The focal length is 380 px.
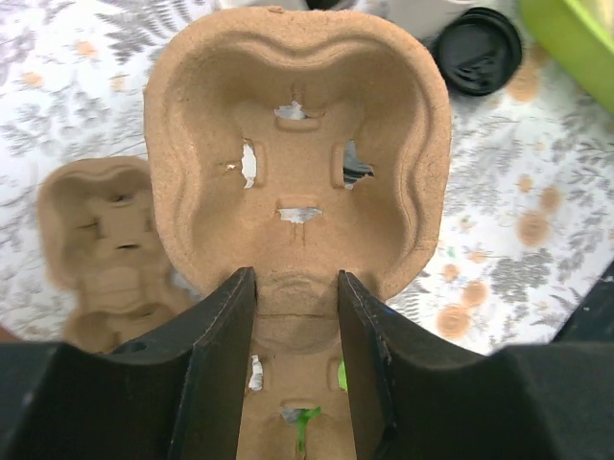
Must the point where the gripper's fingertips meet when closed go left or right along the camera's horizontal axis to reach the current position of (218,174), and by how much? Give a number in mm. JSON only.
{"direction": "left", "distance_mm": 30}

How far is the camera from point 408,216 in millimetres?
135

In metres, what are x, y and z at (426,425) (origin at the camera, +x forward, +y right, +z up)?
(0.054, 0.019, -0.028)

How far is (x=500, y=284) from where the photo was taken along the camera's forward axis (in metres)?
0.435

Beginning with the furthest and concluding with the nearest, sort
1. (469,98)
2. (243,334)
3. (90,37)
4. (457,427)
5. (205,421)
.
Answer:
(469,98) → (90,37) → (243,334) → (205,421) → (457,427)

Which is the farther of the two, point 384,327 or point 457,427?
point 384,327

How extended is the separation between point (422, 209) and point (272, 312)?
2.76 inches

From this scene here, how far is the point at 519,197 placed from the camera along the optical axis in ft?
1.433

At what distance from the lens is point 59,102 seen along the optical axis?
36.2 cm

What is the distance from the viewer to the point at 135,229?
0.338 metres

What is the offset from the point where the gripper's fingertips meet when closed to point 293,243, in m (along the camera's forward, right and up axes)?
(0.010, -0.001, 0.014)

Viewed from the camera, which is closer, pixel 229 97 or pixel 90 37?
pixel 229 97

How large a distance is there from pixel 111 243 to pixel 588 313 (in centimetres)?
54.5

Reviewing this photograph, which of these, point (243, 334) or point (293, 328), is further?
point (293, 328)

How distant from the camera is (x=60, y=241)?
298 millimetres

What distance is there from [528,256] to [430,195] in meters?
0.384

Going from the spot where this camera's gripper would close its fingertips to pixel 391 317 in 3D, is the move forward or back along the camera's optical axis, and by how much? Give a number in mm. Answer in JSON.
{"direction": "back", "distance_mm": 55}

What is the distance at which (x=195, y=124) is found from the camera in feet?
0.442

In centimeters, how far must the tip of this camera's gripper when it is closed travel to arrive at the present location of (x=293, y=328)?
2.1

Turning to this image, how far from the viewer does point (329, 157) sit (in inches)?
6.54

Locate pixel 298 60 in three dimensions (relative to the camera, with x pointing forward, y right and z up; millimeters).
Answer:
(123, 0, 57)

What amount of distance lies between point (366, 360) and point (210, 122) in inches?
4.13

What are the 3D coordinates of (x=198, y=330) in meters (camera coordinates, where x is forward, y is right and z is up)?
(0.086, -0.023, -0.022)

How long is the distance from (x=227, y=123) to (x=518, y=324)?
0.433 m

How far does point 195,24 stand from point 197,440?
11.5cm

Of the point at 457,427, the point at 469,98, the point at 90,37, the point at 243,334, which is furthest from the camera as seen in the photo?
the point at 469,98

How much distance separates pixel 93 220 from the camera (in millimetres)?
331
